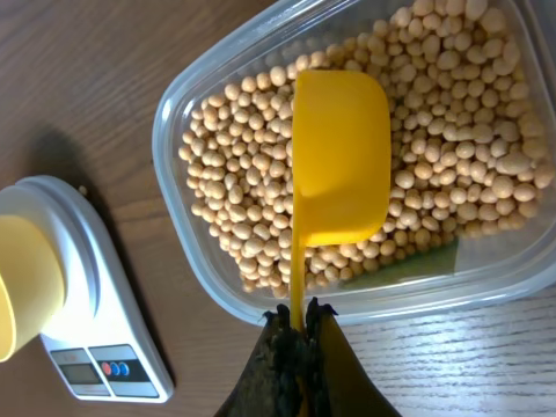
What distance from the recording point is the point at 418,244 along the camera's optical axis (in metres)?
0.149

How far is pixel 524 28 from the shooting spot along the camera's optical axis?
0.336 ft

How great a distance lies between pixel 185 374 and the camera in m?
0.319

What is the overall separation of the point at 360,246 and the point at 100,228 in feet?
0.774

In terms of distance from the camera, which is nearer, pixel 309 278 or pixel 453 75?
pixel 453 75

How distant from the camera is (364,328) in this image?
0.732ft

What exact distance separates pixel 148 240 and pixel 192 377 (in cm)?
12.0

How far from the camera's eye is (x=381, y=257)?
154mm

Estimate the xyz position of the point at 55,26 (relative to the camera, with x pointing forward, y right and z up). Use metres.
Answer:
(0.300, -0.176, 0.145)

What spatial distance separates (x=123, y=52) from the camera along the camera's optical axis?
10.60 inches

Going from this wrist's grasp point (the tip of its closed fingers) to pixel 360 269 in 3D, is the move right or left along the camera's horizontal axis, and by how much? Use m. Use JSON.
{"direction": "right", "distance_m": 0.032}

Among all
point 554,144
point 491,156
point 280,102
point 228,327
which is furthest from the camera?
point 228,327

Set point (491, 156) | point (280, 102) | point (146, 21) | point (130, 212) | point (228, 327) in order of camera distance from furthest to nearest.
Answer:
point (130, 212), point (228, 327), point (146, 21), point (280, 102), point (491, 156)

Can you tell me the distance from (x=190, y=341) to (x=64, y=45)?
0.839 feet

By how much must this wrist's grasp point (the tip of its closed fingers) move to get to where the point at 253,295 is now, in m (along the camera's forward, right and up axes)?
(0.075, -0.014, -0.005)

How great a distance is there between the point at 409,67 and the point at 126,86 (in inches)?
8.39

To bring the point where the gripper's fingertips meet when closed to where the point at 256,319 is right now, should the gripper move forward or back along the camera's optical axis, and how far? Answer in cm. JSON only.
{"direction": "forward", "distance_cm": 6.9}

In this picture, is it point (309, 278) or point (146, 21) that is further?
point (146, 21)

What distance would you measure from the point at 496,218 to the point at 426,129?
0.135 feet

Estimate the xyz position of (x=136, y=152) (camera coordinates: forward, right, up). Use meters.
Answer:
(0.286, -0.107, 0.042)

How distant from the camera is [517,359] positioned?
184mm

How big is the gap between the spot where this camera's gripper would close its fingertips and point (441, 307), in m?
0.063

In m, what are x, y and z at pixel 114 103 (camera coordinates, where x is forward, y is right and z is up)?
(0.286, -0.124, 0.079)

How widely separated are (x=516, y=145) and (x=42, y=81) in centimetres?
35.7

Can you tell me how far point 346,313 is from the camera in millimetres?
148

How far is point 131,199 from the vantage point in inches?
11.86
